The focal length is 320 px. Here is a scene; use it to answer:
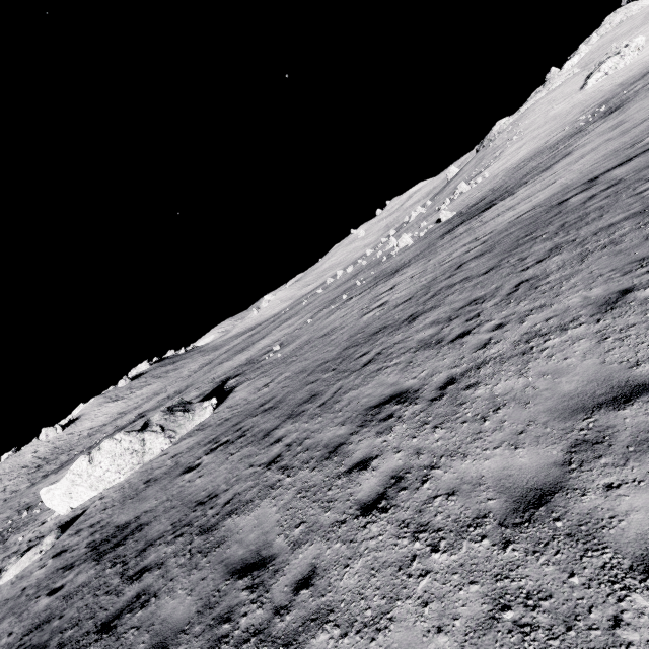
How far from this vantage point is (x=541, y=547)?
10.0 ft

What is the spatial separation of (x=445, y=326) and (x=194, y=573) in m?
8.06

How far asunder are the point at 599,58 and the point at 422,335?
299 feet

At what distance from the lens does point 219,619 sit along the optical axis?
4664 millimetres

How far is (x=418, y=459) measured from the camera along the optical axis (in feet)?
16.5

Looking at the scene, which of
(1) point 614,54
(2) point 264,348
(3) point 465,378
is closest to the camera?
(3) point 465,378

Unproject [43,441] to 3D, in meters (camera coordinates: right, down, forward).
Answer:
(-56.96, 23.71, 65.69)

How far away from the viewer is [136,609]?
19.9 ft

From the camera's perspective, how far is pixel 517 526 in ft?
11.0

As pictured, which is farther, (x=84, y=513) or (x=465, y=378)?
(x=84, y=513)

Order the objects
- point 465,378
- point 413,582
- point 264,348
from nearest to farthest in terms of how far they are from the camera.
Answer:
point 413,582
point 465,378
point 264,348

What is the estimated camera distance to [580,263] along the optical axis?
7520mm

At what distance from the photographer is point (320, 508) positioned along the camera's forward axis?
5508mm

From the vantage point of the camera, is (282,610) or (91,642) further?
(91,642)

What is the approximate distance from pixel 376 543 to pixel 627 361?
4097 mm

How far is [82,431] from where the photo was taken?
6231 centimetres

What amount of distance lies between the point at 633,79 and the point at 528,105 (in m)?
35.2

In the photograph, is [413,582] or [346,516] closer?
[413,582]

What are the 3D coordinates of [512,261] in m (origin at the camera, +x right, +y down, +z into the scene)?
(6.09, -2.05, 10.51)

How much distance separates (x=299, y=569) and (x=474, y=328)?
623cm

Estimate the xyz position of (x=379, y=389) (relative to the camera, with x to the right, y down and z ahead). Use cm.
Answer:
(139, 164, 813)

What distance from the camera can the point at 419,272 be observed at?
19031 millimetres

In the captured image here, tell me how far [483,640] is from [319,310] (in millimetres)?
31418
